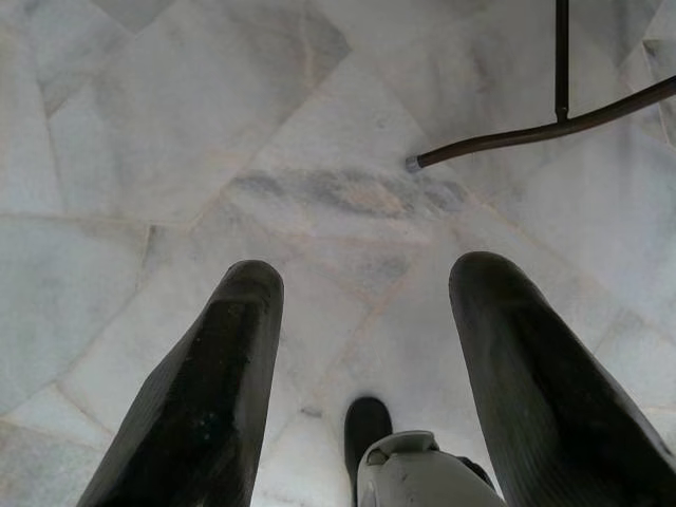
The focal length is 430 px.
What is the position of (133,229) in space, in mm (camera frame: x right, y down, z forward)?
(-325, -37, 680)

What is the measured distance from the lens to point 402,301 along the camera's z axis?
2.168ft

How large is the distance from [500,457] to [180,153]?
72.7 cm

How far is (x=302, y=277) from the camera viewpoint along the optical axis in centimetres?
66.7

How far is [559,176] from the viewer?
0.709 metres

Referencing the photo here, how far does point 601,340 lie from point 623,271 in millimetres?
117

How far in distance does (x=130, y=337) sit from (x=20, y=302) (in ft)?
0.592

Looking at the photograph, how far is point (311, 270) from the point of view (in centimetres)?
66.9

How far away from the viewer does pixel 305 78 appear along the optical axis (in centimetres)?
74.5

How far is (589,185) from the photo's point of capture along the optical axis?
70.6 cm

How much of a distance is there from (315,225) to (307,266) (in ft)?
0.220

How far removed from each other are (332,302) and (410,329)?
0.410ft

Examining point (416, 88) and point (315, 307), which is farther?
point (416, 88)

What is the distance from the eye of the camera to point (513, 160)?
71.5 cm

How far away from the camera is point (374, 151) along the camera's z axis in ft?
2.343

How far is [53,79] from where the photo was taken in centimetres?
74.5

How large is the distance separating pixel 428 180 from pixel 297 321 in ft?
1.016

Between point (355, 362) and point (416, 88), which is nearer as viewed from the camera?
point (355, 362)

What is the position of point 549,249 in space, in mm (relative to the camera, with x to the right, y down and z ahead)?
(335, -6, 682)

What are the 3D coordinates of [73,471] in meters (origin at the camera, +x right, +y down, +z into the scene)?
(-0.377, 0.309, 0.609)
